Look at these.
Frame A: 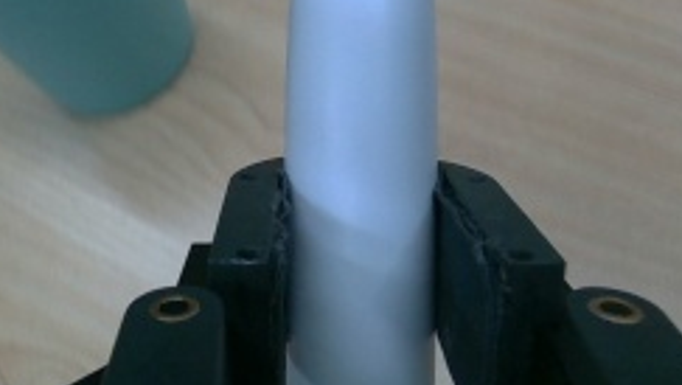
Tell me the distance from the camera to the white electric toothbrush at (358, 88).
Close to 9.0 centimeters.
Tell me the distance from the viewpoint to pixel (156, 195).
Somewhere near 22.9 centimeters.
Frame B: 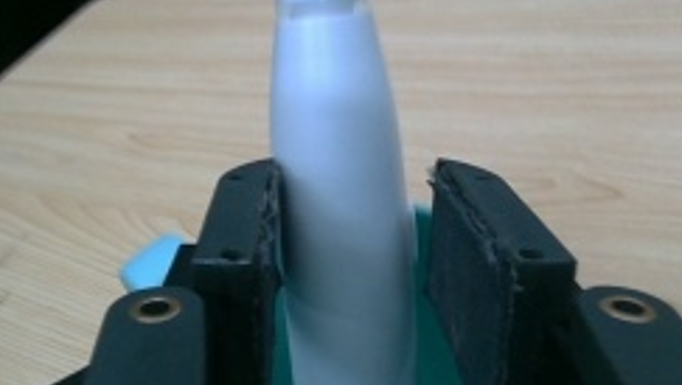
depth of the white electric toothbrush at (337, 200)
The white electric toothbrush at (337, 200) sits about 9.2 centimeters away.
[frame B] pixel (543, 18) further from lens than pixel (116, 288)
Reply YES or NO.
YES
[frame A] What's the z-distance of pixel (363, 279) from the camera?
Its depth is about 9.0 centimeters.
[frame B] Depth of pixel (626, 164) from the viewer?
Depth: 25.9 centimeters.
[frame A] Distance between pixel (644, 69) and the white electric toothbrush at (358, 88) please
Just about 18.2 centimeters.
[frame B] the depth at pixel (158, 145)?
I'd estimate 33.3 centimeters.
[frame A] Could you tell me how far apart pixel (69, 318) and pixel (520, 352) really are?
roughly 18.1 centimeters
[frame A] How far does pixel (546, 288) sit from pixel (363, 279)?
Approximately 2.7 centimeters.
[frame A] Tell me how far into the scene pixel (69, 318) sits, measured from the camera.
Its depth is about 21.1 centimeters.
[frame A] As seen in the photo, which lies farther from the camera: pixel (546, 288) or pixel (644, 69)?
Pixel (644, 69), by depth.
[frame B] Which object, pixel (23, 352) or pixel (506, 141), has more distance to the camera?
Pixel (506, 141) is more distant.
